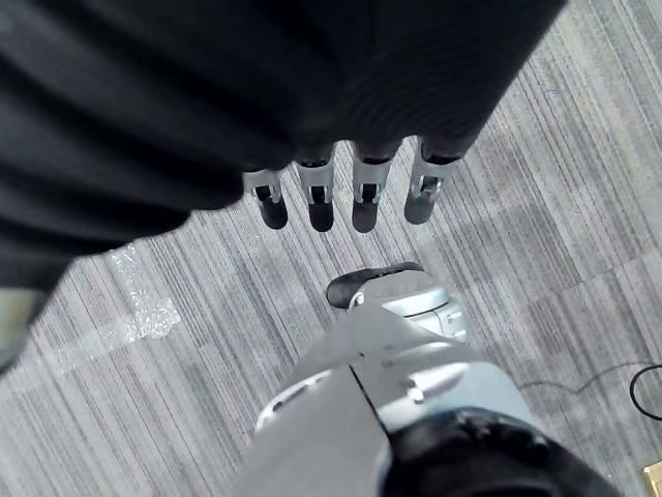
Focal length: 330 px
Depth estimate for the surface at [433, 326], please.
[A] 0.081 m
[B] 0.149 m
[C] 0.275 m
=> [C]
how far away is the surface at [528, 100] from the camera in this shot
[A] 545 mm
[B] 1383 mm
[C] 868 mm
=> [A]
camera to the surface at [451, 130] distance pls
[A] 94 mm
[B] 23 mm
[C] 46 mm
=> [A]
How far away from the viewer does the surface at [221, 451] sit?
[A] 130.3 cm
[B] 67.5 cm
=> [B]
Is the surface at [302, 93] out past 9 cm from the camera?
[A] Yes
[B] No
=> [B]
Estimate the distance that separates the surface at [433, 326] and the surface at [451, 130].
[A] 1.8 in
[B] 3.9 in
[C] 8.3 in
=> [C]
